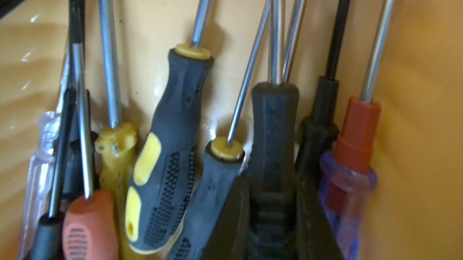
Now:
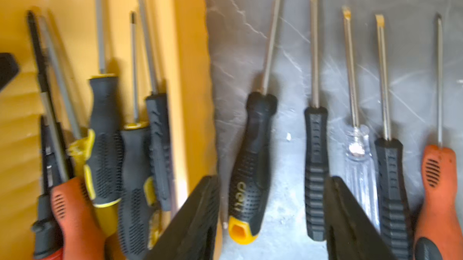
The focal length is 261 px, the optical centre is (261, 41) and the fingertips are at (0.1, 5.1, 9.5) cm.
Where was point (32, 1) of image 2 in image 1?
out of view
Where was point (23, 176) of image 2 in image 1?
[6, 156]
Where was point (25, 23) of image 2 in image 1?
out of view
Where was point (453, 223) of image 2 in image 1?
out of view
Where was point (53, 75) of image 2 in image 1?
[92, 4]
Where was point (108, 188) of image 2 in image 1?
[162, 234]
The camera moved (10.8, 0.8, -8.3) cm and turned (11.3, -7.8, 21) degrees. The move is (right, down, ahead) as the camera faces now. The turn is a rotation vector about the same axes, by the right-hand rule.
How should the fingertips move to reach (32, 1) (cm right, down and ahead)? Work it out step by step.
In image 1: out of view, so can't triangulate
Estimated depth ≈ 19.7 cm
Right of the camera ≈ -17.4 cm
Down from the camera ≈ -2.8 cm
From the fingertips = (right, down, depth) - fingertips = (-17.4, -2.8, 19.7) - (0.1, 5.1, 9.5) = (-17.5, -7.9, 10.2) cm
Between the fingers? no
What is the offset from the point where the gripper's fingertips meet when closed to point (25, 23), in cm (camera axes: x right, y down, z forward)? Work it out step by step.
In image 1: out of view, so can't triangulate
Estimated depth ≈ 19.6 cm
Right of the camera ≈ -17.9 cm
Down from the camera ≈ -1.3 cm
From the fingertips = (right, down, depth) - fingertips = (-17.9, -1.3, 19.6) - (0.1, 5.1, 9.5) = (-18.0, -6.4, 10.1) cm
Between the fingers? no
